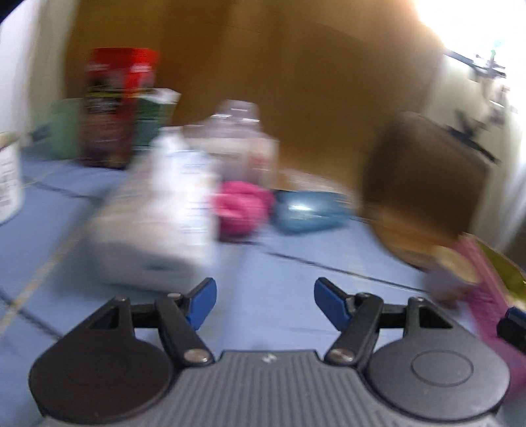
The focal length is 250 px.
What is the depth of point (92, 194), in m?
0.236
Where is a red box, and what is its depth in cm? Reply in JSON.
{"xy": [118, 105], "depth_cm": 26.5}
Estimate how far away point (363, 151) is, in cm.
42.9
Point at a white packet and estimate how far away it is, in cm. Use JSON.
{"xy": [158, 210], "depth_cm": 14.5}
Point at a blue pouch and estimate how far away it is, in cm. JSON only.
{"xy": [306, 213], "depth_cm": 31.0}
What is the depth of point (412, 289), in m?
0.272
